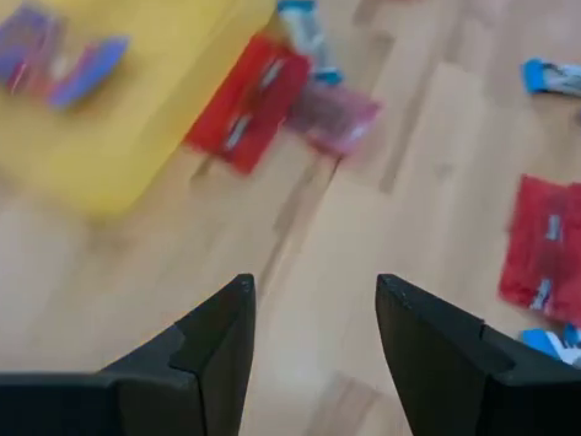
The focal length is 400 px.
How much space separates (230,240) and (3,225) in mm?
136

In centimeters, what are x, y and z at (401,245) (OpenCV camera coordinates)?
(7.6, 1.9, 27.5)

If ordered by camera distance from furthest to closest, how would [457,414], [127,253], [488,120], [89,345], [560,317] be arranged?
[488,120], [560,317], [127,253], [89,345], [457,414]

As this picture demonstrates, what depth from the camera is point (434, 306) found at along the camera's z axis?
85mm

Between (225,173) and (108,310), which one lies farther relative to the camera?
(225,173)

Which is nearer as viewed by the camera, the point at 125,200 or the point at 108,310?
the point at 108,310

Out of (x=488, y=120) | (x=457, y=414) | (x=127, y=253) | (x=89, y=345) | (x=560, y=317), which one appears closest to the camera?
(x=457, y=414)

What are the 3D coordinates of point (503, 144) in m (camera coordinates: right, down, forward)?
(0.173, -0.060, 0.328)

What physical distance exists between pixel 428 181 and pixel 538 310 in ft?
0.374

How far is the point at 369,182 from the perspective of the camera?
290mm

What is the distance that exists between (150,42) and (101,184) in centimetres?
12.7

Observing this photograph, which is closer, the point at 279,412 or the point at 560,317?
the point at 279,412

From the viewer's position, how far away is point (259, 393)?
0.728 feet

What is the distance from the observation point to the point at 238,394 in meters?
0.084

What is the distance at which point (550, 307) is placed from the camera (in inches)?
10.44

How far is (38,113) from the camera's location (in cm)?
26.6

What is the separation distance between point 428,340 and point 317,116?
9.55 inches

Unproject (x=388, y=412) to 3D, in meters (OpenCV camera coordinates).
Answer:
(0.057, 0.112, 0.230)

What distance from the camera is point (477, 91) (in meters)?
0.347

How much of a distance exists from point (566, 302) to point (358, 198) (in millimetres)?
154

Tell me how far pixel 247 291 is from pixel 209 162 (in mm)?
195

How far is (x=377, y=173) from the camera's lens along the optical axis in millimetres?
295

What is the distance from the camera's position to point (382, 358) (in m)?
0.242
